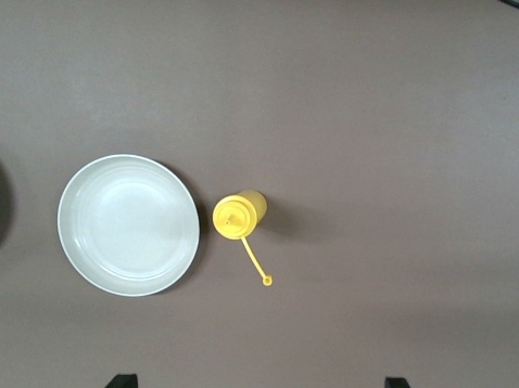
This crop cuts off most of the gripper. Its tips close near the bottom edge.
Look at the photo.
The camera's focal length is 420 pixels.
**Question:** With 12 cm more along my pointing direction, would I still be short of the yellow squeeze bottle near column 238, row 212?
**Answer:** yes

**Question:** How should I move, left or right, to get my gripper in line with the yellow squeeze bottle near column 238, row 212?
**Answer:** left

**Question:** From the hand camera, give the yellow squeeze bottle near column 238, row 212's vertical offset from the gripper centerline. Give it in centimeters.
**Answer:** up: 4.9 cm

